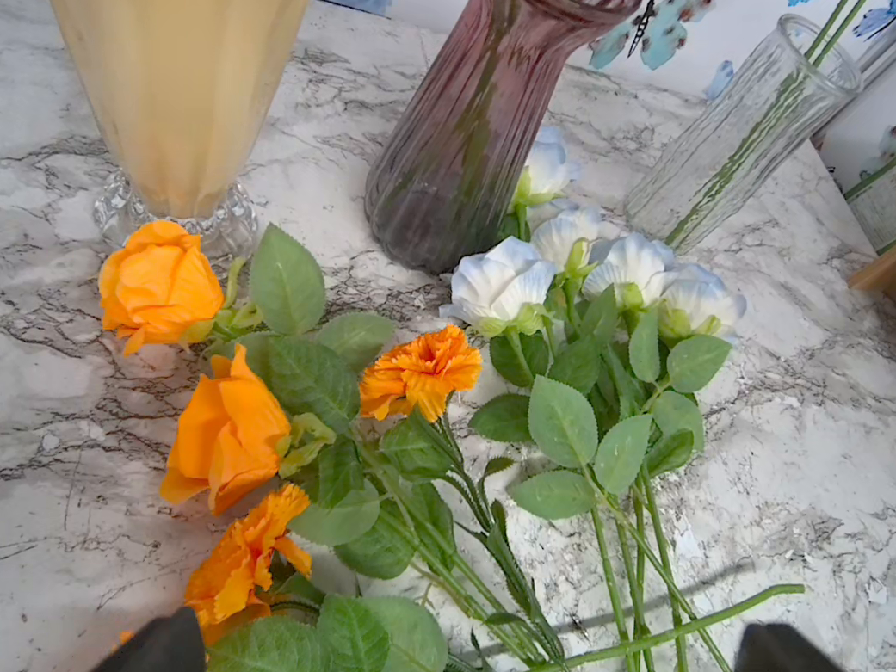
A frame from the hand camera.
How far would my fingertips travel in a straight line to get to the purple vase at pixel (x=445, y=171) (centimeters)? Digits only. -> 30.4
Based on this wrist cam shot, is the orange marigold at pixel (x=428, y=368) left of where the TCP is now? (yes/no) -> Yes.
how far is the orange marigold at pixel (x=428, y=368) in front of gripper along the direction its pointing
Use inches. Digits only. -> 7.8
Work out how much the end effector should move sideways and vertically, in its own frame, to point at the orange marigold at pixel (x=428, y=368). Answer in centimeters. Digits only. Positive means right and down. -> -2.1, 7.2
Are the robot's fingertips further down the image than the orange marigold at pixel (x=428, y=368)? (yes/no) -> Yes.
